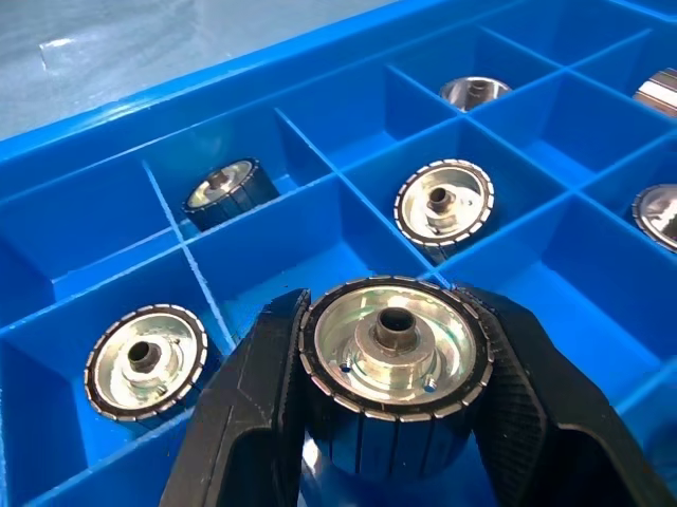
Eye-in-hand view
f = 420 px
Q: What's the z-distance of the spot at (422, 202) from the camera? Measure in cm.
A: about 15.6 centimetres
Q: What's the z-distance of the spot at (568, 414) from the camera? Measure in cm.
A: about 5.8 centimetres
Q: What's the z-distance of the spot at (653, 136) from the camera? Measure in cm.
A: about 15.7 centimetres
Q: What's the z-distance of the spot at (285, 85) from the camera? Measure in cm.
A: about 16.7 centimetres
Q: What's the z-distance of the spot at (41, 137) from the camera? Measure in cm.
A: about 13.7 centimetres
